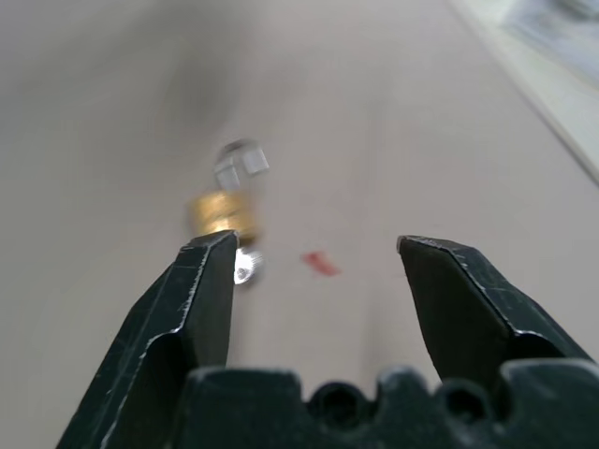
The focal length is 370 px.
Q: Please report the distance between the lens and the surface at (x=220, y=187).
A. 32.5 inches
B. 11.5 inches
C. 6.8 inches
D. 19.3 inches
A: C
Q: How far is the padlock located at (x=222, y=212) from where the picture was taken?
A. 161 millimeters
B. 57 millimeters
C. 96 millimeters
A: A
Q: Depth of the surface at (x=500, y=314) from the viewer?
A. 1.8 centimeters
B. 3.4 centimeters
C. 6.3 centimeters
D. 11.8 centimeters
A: C
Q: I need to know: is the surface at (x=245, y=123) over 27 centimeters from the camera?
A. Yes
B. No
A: B
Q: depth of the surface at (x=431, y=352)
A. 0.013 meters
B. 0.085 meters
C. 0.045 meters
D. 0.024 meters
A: B
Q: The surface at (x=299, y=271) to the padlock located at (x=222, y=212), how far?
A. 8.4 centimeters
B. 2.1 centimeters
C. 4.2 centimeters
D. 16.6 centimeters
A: C
